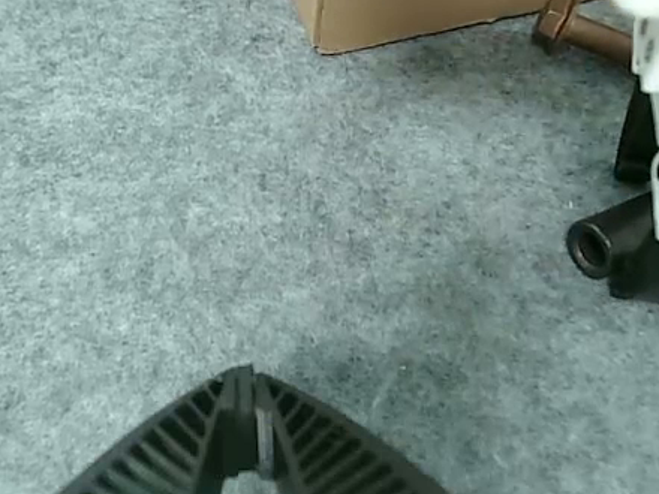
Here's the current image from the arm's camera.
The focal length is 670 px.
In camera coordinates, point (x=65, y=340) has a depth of 18 centimetres.
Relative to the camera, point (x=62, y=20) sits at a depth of 24 centimetres.
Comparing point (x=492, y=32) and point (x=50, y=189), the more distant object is point (x=492, y=32).
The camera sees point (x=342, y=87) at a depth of 23 centimetres.
